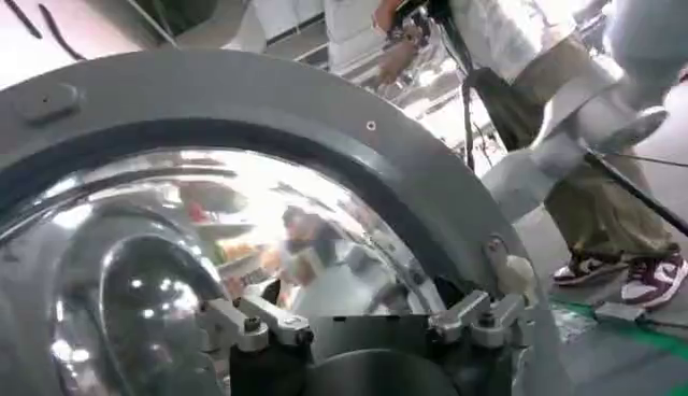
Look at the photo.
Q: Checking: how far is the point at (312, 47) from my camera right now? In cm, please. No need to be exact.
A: 593 centimeters
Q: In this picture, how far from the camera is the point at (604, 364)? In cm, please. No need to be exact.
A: 92 centimeters
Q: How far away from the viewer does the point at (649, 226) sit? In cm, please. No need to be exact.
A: 120 centimeters
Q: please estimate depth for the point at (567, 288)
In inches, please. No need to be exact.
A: 54 inches
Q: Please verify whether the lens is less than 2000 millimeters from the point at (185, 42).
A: No
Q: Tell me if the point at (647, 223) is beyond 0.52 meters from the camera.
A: Yes
